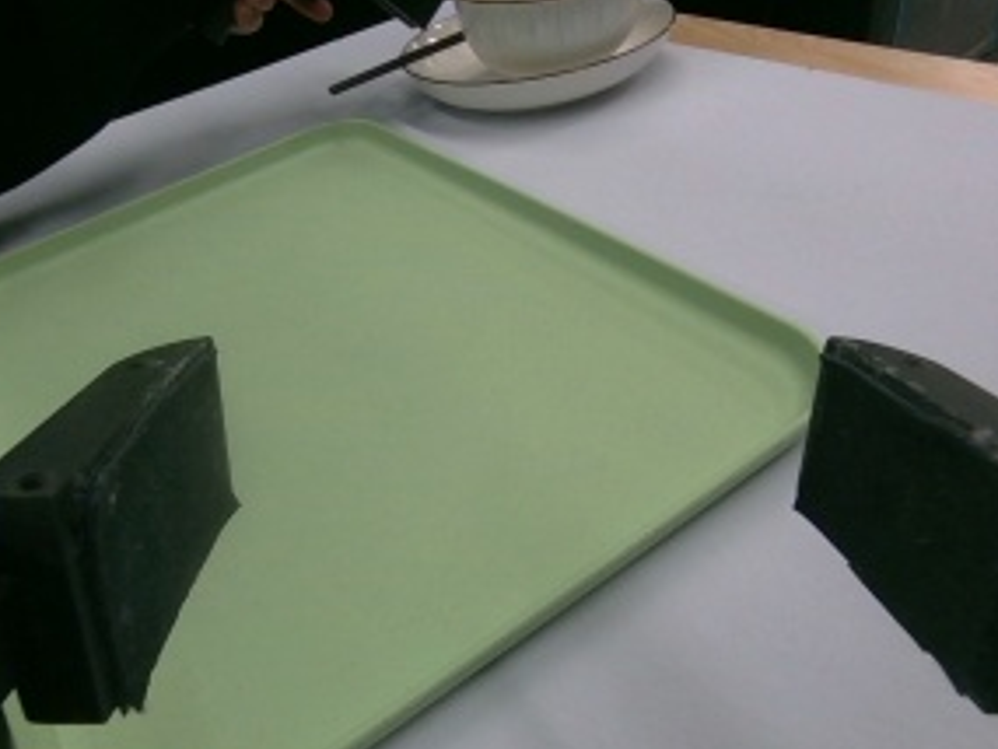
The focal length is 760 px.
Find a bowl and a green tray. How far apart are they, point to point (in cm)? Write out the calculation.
Bowl: at (541, 33), depth ≈ 43.2 cm
Green tray: at (506, 397), depth ≈ 27.4 cm
Difference in the image plane ≈ 21.2 cm
Depth difference = 43.2 - 27.4 = 15.8 cm
Distance = √(difference in the image plane² + depth difference²) = √(21.2² + 15.8²) = 26.4 cm
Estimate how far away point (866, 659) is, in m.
0.181
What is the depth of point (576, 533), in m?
0.224
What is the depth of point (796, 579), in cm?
20.1
